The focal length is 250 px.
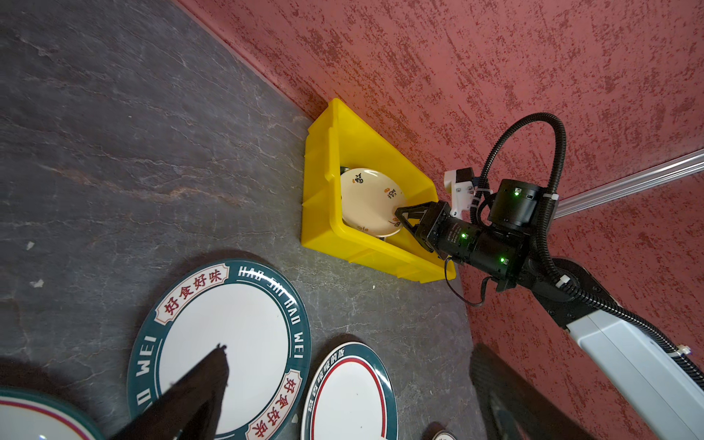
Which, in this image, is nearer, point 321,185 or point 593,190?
point 321,185

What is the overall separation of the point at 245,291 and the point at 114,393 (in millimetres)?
127

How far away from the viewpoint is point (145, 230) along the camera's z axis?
0.822 feet

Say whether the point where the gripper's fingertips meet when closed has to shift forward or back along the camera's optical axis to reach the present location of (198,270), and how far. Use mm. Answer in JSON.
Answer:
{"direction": "forward", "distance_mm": 160}

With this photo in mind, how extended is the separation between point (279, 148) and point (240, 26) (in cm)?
20.7

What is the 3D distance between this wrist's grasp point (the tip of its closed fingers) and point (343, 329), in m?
0.320

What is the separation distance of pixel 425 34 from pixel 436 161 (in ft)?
0.944

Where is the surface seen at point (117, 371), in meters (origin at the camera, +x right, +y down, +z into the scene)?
(-0.191, 0.118, 0.203)

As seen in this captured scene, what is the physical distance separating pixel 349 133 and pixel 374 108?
0.096 metres

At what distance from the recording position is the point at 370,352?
15.46 inches

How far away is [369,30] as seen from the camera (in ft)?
1.366

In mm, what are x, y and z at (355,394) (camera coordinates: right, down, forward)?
(9, 240, 360)

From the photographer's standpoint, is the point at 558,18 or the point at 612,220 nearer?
the point at 558,18

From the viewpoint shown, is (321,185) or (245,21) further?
(245,21)

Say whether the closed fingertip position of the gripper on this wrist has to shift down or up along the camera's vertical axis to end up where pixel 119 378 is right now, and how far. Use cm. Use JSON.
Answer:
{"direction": "down", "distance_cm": 7.3}

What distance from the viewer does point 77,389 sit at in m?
0.185

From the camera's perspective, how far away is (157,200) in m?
0.268

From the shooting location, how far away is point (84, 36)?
10.68 inches

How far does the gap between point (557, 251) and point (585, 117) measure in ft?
1.249

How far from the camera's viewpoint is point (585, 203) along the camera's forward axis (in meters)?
0.712

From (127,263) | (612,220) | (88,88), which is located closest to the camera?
(127,263)

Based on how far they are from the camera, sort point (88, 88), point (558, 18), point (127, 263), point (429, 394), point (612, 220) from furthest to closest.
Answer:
1. point (612, 220)
2. point (429, 394)
3. point (558, 18)
4. point (88, 88)
5. point (127, 263)

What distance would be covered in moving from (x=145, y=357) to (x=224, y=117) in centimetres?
29.8

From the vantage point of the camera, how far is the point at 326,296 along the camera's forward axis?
39.0 cm

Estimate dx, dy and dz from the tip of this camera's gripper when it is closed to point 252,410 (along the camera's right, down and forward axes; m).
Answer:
(-0.102, 0.138, 0.164)

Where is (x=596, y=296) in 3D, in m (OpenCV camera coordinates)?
(0.265, 0.079, 0.265)

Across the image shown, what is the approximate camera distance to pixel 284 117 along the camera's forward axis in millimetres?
466
